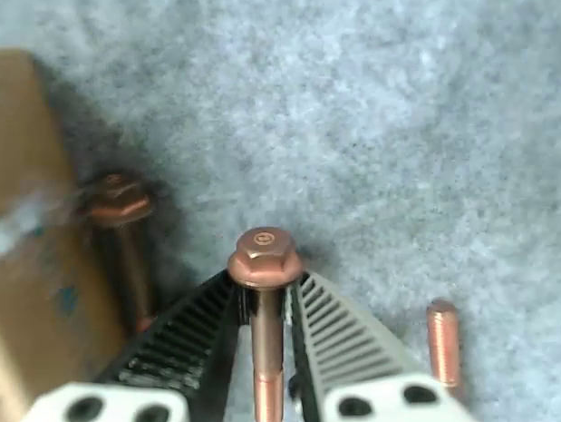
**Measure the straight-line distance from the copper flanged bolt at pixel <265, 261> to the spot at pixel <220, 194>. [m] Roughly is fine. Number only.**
0.03

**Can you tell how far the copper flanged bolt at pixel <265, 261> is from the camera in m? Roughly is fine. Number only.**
0.11

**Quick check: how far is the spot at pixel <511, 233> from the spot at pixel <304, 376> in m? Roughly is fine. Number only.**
0.08

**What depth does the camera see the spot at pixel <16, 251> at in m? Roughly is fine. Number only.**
0.09

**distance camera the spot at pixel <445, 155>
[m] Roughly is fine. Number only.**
0.12

